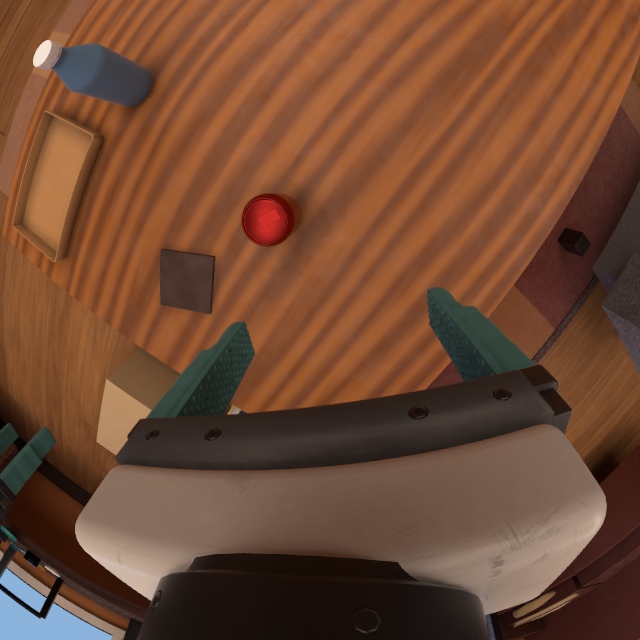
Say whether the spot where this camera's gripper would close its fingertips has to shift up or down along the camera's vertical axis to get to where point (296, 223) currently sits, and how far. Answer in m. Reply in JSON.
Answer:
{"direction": "up", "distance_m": 0.121}

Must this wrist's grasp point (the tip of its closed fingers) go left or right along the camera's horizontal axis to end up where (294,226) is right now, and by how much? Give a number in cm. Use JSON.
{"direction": "left", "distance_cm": 4.1}

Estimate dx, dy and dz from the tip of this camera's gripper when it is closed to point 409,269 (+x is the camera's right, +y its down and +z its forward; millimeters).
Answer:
(128, -80, 279)

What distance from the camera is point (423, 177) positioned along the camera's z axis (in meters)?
0.41

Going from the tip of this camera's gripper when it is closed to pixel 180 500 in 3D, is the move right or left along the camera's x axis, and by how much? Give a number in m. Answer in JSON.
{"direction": "left", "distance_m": 0.039}

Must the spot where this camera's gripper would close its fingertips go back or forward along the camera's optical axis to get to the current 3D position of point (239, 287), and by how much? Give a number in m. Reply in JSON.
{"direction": "forward", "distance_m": 0.303}

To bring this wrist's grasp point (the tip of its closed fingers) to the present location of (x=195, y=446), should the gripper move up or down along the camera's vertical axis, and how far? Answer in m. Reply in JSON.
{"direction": "down", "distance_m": 0.029}

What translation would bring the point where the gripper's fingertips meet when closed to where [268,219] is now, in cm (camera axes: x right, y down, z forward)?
(-6.8, -11.4, 14.6)

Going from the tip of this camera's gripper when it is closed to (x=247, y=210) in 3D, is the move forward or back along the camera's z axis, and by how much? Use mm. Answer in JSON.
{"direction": "forward", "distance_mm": 144}

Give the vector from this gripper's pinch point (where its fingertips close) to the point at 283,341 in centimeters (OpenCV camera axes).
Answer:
(-7.2, 3.4, 33.7)

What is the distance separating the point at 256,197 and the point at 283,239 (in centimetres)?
5.9

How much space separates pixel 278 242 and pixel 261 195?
5.9 cm

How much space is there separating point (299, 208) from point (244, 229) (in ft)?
0.34

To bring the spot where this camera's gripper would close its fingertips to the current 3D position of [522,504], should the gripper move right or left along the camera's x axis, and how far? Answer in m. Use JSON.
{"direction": "right", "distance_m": 0.022}

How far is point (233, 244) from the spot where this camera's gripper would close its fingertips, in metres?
0.33

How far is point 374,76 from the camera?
351mm

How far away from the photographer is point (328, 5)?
0.30 meters

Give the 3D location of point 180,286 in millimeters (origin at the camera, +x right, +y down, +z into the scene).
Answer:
(-234, -56, 483)

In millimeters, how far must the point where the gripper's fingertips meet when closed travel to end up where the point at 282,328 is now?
335

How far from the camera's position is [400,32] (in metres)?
0.32
